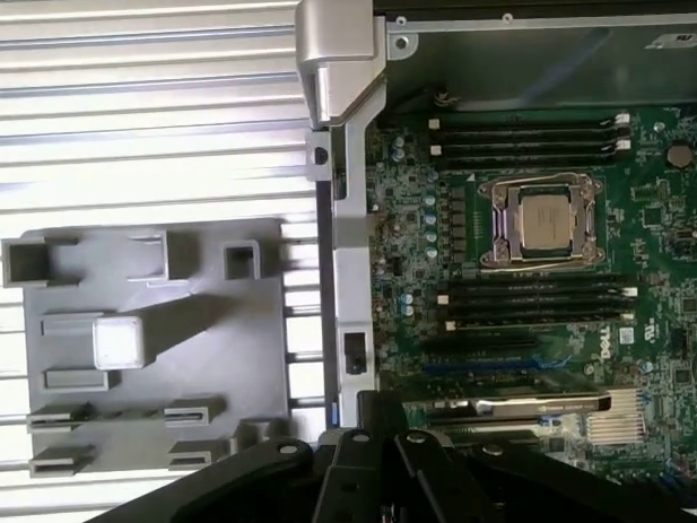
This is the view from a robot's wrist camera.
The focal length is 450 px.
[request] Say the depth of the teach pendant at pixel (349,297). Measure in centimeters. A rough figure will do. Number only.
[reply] Not in the image.
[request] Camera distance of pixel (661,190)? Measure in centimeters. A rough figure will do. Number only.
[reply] 36
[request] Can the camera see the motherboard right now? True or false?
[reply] True.
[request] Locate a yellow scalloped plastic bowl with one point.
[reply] Not visible.
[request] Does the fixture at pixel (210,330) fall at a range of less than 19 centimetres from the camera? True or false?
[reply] False.
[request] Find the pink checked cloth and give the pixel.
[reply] No pink checked cloth in view.
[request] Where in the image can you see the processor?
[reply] (545,218)
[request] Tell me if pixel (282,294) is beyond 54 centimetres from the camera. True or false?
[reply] False.
